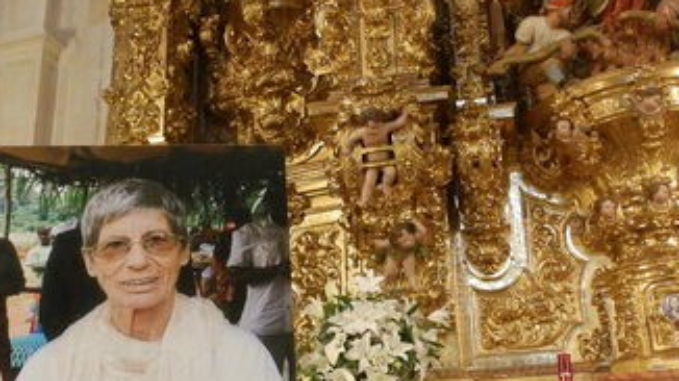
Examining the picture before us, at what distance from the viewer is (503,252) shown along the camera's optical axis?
6.97 metres

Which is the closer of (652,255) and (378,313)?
(378,313)

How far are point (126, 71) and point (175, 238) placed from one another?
4.78 meters

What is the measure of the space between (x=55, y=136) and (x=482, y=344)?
4.11 meters

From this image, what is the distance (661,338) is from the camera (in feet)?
20.9

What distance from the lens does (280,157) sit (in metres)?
3.23

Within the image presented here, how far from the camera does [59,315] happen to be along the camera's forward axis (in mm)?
3048

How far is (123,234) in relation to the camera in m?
3.11

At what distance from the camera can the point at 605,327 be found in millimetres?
6746

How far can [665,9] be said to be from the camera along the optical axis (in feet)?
22.4

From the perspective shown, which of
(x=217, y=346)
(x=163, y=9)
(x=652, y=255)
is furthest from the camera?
(x=163, y=9)

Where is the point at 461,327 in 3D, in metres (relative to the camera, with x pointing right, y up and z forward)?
(0.81, -0.91, 6.86)

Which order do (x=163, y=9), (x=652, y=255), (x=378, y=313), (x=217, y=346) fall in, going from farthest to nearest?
1. (x=163, y=9)
2. (x=652, y=255)
3. (x=378, y=313)
4. (x=217, y=346)

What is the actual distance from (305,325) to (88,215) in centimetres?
356

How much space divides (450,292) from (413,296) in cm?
57

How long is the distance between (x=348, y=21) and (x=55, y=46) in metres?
3.08

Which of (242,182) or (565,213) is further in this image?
(565,213)

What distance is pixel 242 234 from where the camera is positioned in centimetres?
311

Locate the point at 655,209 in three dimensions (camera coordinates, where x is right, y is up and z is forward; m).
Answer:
(1.99, -0.11, 6.47)

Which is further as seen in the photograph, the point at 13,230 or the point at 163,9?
the point at 163,9

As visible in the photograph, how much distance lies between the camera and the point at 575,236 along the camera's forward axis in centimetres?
699

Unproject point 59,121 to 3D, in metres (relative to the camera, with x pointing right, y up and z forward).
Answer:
(-2.40, 0.59, 8.66)

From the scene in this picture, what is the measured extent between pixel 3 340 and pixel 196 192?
0.71 metres
